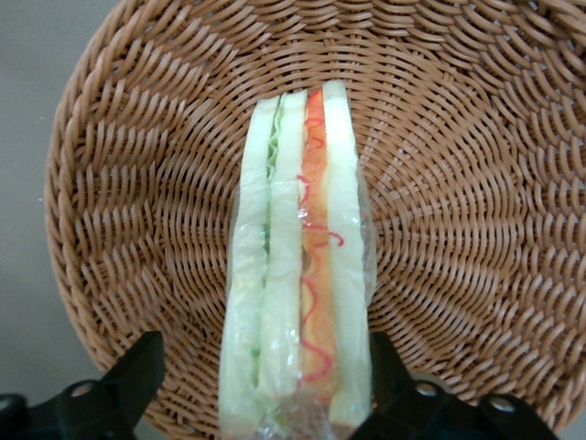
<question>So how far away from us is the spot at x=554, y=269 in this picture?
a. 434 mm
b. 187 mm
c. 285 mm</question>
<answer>b. 187 mm</answer>
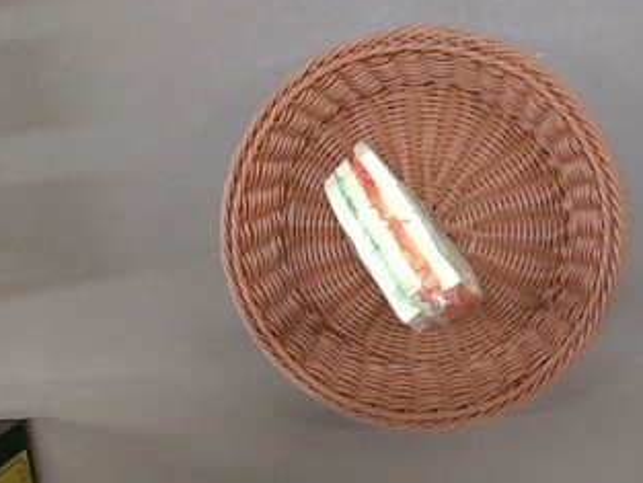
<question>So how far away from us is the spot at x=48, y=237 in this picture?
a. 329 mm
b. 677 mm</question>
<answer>b. 677 mm</answer>
